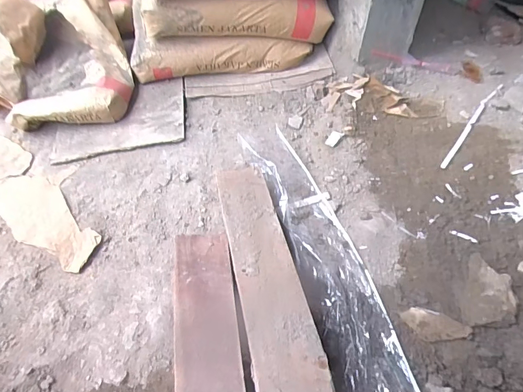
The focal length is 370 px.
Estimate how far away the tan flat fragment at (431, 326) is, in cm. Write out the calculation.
Opposite edges: (399, 313), (471, 334)
Actual span ≈ 13.6 cm
Span in the image = sqrt((471 - 399)^2 + (334 - 313)^2) = 75 px
Distance from the camera = focal length * actual span / span in the image = 370 * 13.6 / 75 = 67.1 cm
